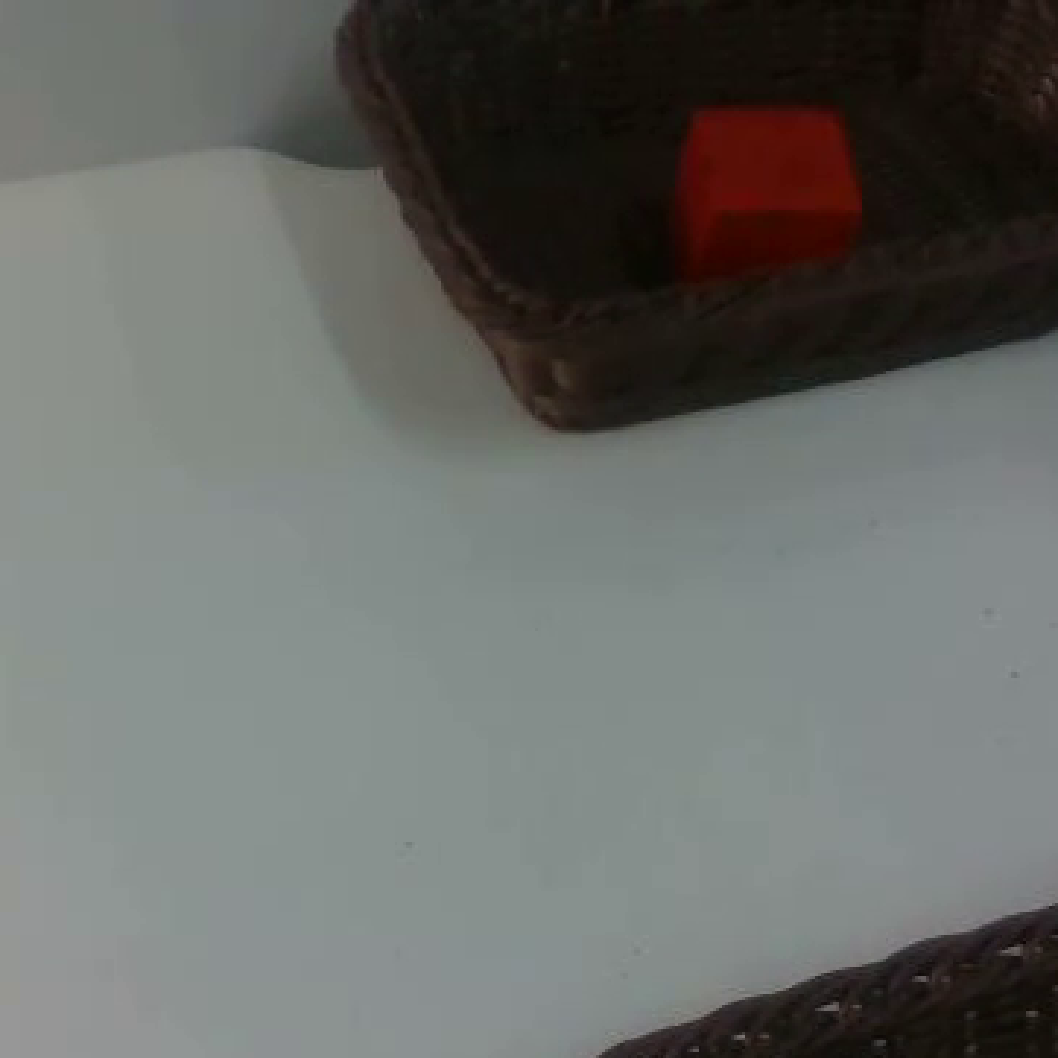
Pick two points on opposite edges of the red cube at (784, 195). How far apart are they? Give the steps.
True size ≈ 5.9 cm
Edges: (676, 195), (860, 195)
Size in pixels = 860 − 676 = 184 px
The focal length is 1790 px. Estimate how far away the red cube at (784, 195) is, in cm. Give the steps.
Distance = focal length × true size / size in pixels = 1790 × 5.9 / 184 = 57.4 cm
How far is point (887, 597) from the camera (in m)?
0.566
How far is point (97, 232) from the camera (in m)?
0.674
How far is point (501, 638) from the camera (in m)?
0.555
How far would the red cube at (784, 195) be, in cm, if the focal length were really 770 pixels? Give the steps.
Distance = focal length × true size / size in pixels = 770 × 5.9 / 184 = 24.7 cm
